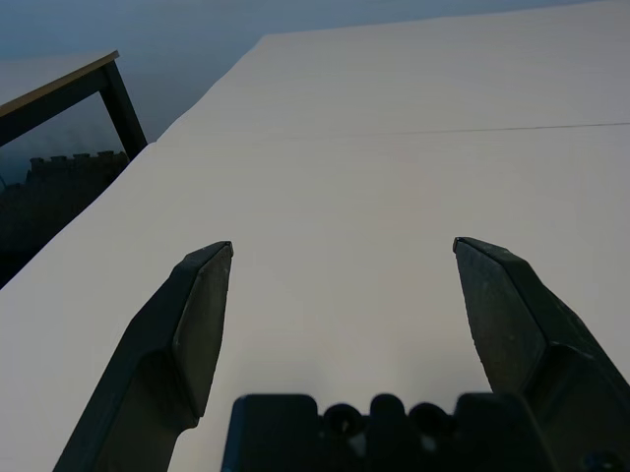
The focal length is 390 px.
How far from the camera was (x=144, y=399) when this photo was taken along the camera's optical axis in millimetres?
72

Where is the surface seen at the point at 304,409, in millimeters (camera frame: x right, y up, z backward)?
(-2, -28, -63)

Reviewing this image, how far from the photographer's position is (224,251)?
115 mm

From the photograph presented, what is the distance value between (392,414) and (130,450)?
4.6cm

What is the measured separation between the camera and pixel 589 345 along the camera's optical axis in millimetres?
72

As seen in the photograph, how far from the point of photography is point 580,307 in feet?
0.634

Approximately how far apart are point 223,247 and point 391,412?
0.071m

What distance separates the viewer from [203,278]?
0.314 feet

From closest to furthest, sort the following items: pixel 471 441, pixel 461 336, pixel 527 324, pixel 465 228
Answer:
pixel 471 441 → pixel 527 324 → pixel 461 336 → pixel 465 228

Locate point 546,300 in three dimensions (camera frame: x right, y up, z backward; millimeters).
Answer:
(50, -13, -83)

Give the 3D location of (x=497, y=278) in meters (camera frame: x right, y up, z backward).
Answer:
(0.045, -0.010, -0.096)

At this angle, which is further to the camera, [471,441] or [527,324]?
[527,324]

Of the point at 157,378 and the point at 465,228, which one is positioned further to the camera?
the point at 465,228

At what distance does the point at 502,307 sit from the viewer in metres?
0.092

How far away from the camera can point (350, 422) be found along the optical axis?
0.206 ft

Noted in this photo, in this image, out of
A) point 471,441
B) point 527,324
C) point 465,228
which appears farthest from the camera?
point 465,228

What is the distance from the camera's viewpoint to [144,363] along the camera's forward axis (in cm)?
7.3

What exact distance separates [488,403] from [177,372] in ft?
0.190

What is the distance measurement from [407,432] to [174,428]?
52mm

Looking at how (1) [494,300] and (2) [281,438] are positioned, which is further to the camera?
(1) [494,300]

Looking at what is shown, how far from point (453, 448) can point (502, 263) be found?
0.174 ft

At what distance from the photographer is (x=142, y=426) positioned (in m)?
0.071
